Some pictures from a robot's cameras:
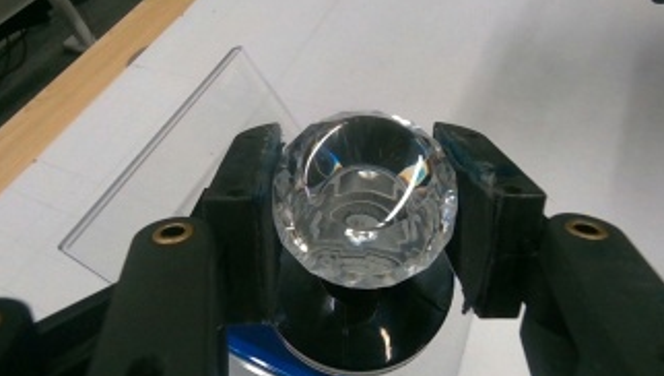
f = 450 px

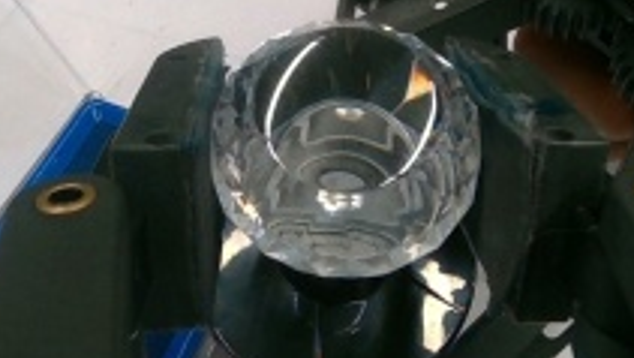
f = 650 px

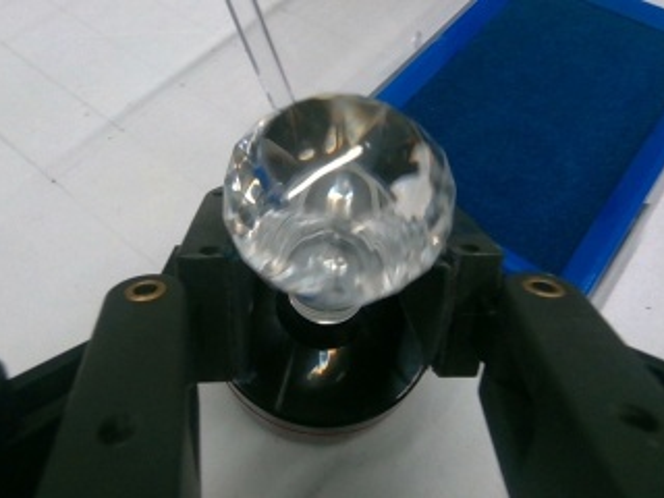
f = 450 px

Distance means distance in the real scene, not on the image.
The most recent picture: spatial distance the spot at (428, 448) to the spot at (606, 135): 0.110 metres.
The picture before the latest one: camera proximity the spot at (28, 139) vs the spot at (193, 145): The spot at (193, 145).
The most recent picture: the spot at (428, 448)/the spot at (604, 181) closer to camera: The spot at (428, 448).
